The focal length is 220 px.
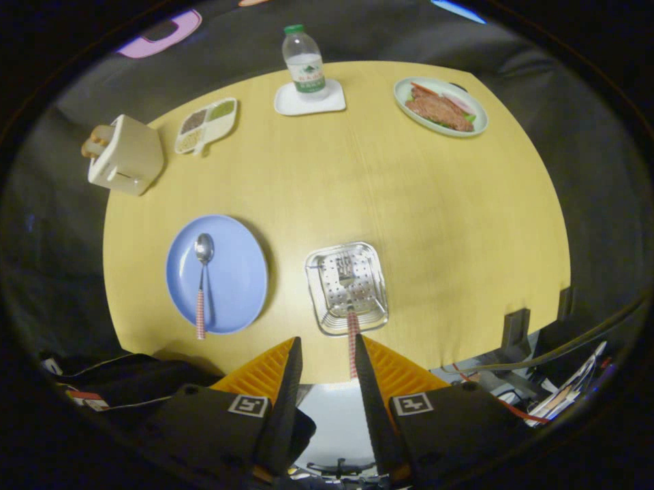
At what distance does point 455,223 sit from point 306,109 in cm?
35.6

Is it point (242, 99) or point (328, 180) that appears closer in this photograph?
point (328, 180)

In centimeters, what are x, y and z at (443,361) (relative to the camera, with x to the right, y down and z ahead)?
(17.9, 20.5, 26.5)

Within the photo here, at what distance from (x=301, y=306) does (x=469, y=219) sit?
11.78 inches

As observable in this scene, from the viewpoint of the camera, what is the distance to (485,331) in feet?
0.858

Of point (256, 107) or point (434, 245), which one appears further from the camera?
point (256, 107)

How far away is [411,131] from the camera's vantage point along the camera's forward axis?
0.328m

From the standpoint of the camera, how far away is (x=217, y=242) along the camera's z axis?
1.107ft

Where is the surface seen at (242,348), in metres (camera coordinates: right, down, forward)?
(-0.143, 0.195, 0.316)

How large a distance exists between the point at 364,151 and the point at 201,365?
1.773 ft

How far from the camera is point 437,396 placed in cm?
5.9

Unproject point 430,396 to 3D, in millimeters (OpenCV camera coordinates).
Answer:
(40, 67, 60)

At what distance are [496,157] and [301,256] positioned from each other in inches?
16.33

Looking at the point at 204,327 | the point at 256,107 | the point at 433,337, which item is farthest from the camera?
the point at 256,107

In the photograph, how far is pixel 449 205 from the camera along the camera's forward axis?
304 mm

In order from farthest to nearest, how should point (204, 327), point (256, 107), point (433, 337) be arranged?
point (256, 107), point (204, 327), point (433, 337)

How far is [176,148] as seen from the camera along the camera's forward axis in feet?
1.241

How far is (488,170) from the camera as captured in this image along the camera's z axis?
0.984 ft

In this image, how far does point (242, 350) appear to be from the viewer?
1.036ft

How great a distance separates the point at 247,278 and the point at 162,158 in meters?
0.398

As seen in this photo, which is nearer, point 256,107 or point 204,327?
point 204,327

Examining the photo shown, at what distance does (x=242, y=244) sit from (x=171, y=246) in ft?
0.462

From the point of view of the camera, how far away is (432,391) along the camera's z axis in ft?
0.206
